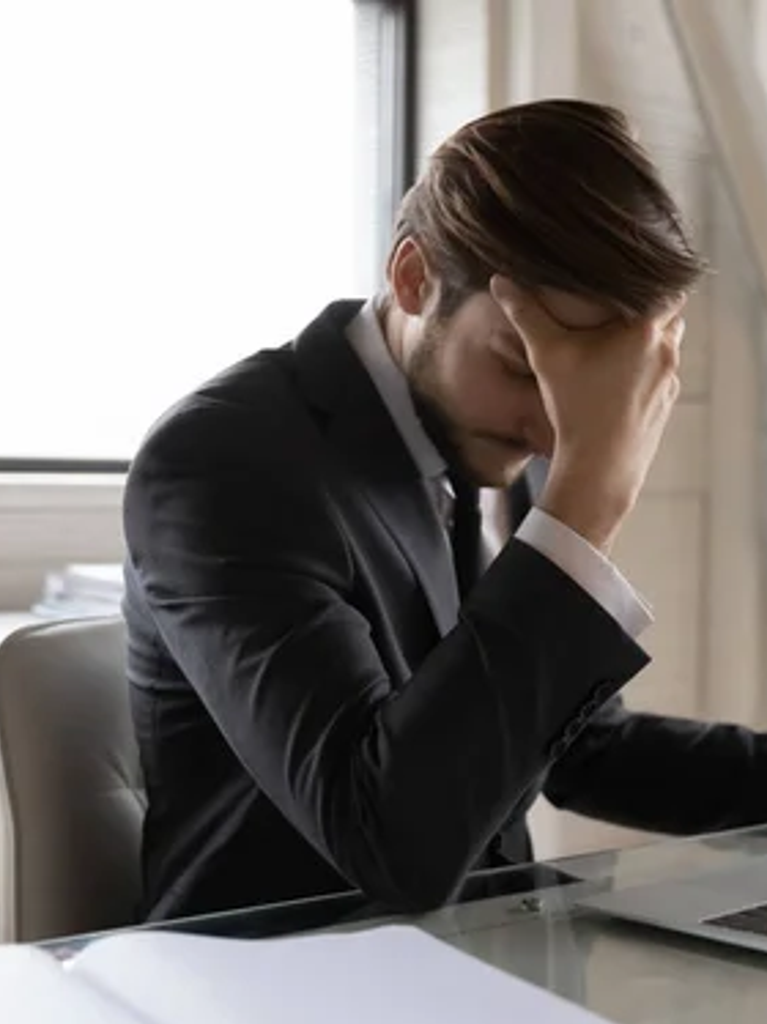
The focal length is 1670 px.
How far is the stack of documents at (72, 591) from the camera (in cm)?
216.2
